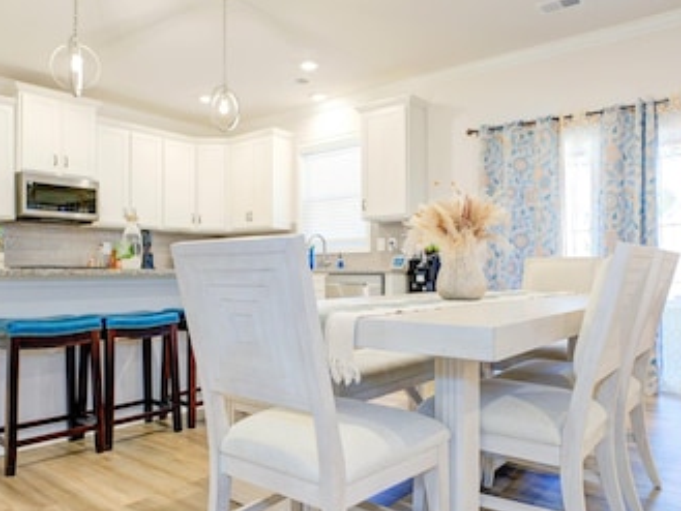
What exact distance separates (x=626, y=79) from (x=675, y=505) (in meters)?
3.14

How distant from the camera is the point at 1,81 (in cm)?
496

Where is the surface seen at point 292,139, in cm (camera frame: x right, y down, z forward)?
(-54, -127, 611)

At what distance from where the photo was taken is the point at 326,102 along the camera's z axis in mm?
5881

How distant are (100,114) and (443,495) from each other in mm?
5442

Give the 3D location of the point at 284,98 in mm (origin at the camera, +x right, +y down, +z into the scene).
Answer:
(-589, -1616, 5726)

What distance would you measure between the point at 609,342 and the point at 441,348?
1.92 feet

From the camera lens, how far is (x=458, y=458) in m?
1.59

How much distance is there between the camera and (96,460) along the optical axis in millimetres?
2587

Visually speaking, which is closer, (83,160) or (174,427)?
(174,427)

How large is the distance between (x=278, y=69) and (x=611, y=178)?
9.36 feet

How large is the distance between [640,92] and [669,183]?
2.29ft

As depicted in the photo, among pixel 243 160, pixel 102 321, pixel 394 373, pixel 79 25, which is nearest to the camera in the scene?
pixel 394 373

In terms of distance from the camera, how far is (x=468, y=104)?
4932 millimetres

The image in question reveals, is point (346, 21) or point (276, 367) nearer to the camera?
point (276, 367)

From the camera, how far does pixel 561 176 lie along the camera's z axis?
437cm

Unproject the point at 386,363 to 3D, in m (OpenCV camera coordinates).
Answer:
(0.18, 0.43, 2.18)

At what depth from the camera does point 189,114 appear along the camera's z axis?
6273mm

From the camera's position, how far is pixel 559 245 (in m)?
4.35

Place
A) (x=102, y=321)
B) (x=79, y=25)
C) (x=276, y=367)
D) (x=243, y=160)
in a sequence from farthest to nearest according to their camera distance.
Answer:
(x=243, y=160)
(x=79, y=25)
(x=102, y=321)
(x=276, y=367)

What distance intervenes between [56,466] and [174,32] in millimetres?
3095

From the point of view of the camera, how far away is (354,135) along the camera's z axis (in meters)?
5.57

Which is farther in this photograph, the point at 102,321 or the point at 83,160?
the point at 83,160
